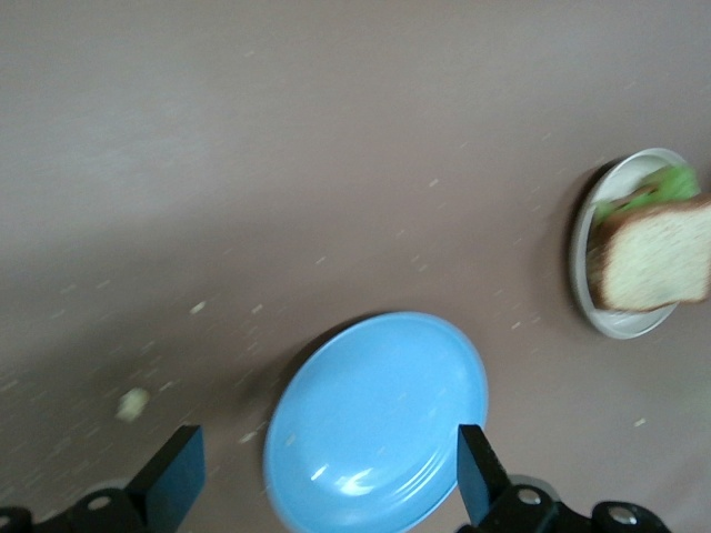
Is the spot at (90, 308) at less than 400 millimeters from the camera? Return JSON. Answer: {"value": true}
Where along the depth axis is the spot at (256, 200), counting from the camera, in millimeters? Return JSON. Answer: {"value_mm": 297}
I'd like the distance from the camera to the spot at (196, 257). In millimeters, please. Return JSON. Answer: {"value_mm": 286}
Can you see whether the spot at (24, 168) or the spot at (678, 293) is farther from the camera? Return JSON. Answer: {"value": "spot at (678, 293)"}
Depth to the spot at (173, 181), please. In millimeters, please. Return JSON. Answer: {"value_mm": 273}
Between the spot at (196, 257) and the spot at (678, 293), what's the distance, in millimeters? Return JSON. Answer: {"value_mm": 449}
Give the depth of the spot at (10, 277) relative to the camera. In millimeters, please. Return JSON. Answer: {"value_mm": 245}
